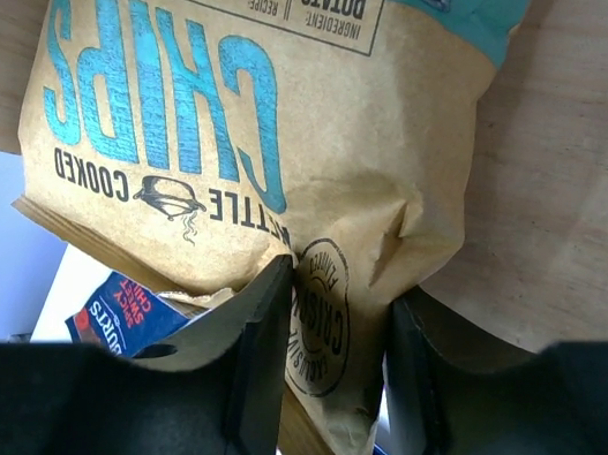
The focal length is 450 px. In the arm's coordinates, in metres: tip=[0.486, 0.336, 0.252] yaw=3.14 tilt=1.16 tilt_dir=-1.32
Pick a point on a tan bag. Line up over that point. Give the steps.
Tan bag: pixel (253, 93)
Going straight down, the gripper lands at: (330, 264)
Offset right in the picture: about 0.000 m
Offset up in the picture: about 0.043 m
Picture right, in the arm's axes = (cos(yaw), sin(yaw)) = (cos(3.14), sin(3.14)) = (-1.000, 0.002)
Picture up, in the arm's axes = (-sin(yaw), cos(yaw)) = (-0.002, -1.000)
Move = offset right * picture right + offset up * picture up = 0.000 * (-1.000, 0.002) + 0.043 * (-0.002, -1.000) = (0.000, -0.043) m
Goal = tip + move = (0.486, 0.336) + (0.000, -0.043) = (0.486, 0.293) m
Length of the move = sqrt(0.000^2 + (-0.043)^2) = 0.043 m
Lined up already (within 0.02 m)? 0.043 >= 0.02, so no
